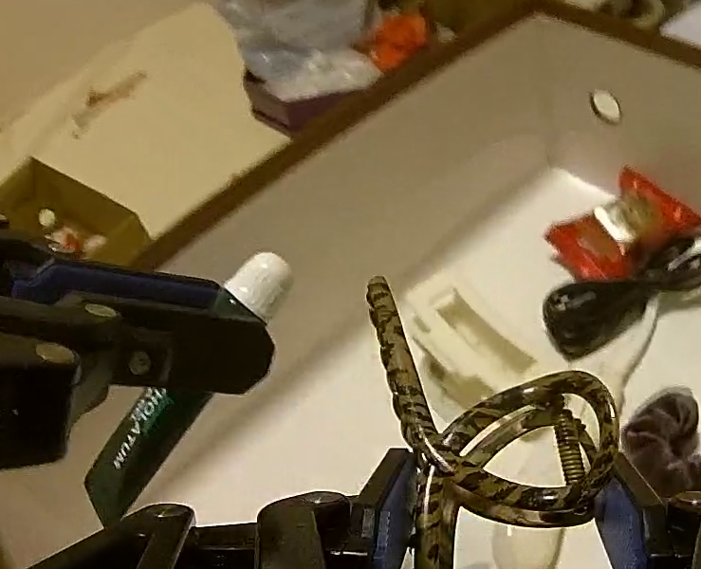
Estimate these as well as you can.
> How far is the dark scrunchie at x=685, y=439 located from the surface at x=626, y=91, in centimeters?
17.7 centimetres
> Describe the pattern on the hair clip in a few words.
Mottled black and olive-brown
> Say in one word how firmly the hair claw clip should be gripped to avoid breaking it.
Gently
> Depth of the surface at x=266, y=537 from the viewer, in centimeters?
8.7 centimetres
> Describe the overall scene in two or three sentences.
Black gripper jaws with blue pads are holding a hair claw clip and a dark green tube over a white, brown-rimmed drawer or box. Inside it are a shiny red packet, a bundled black cable, a scrunchie and a pale plastic piece. Beyond the rim, a small open box and some plastic bags sit on a light surface.
